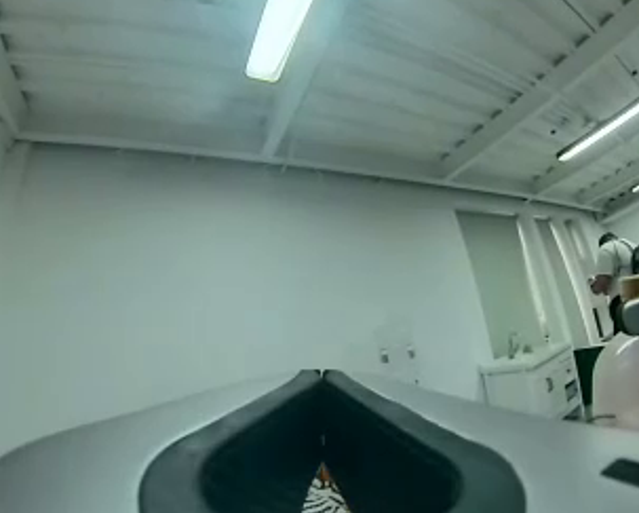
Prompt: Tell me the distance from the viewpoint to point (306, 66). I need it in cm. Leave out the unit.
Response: 167

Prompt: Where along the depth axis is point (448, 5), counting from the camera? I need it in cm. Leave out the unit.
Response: 146

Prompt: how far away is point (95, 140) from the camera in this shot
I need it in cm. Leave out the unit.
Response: 194

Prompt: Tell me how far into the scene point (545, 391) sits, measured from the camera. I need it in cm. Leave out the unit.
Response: 241

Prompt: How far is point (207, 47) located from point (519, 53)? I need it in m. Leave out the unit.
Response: 2.19

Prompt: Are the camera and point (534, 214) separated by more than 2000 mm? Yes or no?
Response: Yes.

